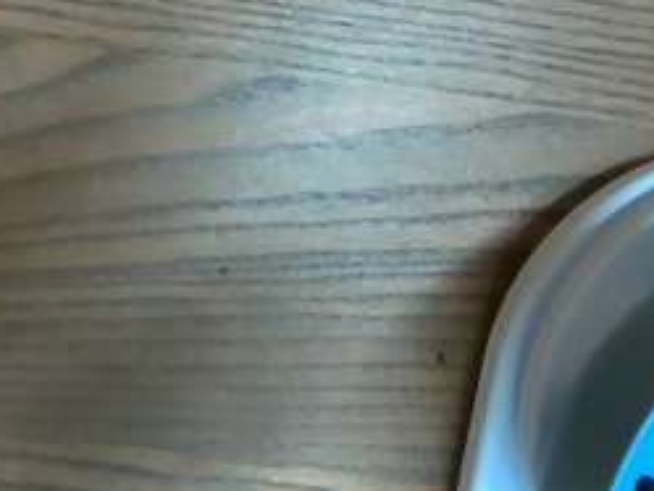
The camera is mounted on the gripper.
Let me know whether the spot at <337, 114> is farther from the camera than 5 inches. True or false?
True

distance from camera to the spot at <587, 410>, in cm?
20.2

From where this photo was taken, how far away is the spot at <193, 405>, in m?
0.259

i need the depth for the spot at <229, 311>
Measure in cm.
25.8

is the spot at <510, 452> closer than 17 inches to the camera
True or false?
True

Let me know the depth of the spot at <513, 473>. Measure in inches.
9.9

